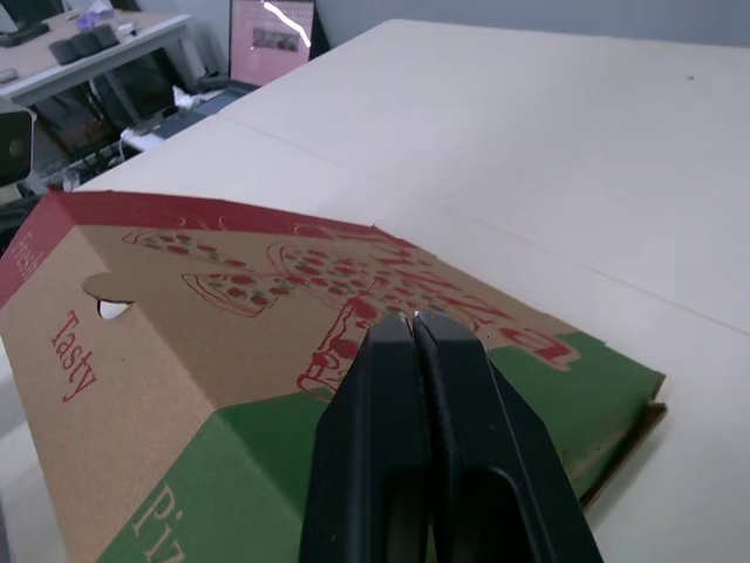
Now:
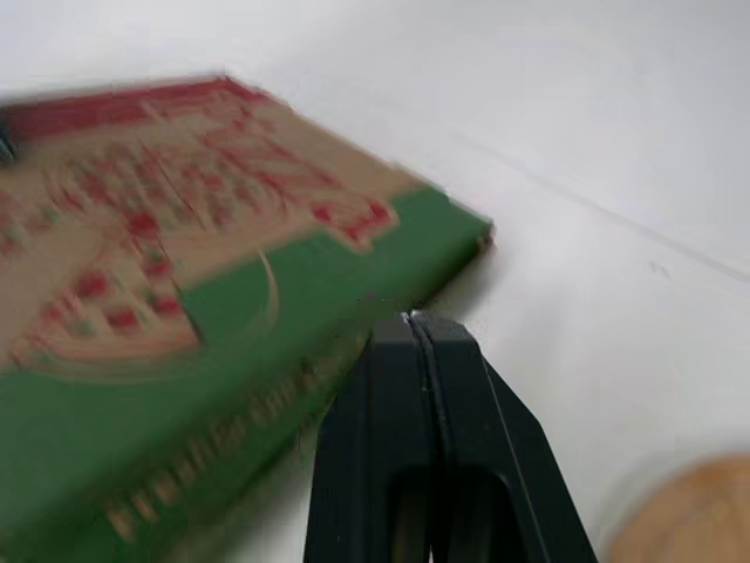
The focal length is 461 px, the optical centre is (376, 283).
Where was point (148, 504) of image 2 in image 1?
out of view
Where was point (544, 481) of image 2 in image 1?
on the gripper
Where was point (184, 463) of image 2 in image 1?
out of view
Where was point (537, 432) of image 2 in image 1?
on the gripper
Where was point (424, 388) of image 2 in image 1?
on the gripper
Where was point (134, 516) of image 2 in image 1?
out of view
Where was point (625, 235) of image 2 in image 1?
out of view
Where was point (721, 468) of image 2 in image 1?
out of view
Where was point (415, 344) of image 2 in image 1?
on the gripper
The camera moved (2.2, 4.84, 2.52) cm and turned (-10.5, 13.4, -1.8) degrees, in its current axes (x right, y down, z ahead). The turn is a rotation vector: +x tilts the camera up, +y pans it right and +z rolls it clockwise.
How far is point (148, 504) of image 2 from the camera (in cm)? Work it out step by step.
In image 1: out of view, so can't triangulate
Depth ≈ 12.1 cm
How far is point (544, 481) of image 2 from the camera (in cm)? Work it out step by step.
In image 1: it moves with the camera, so can't triangulate
Depth ≈ 5.9 cm
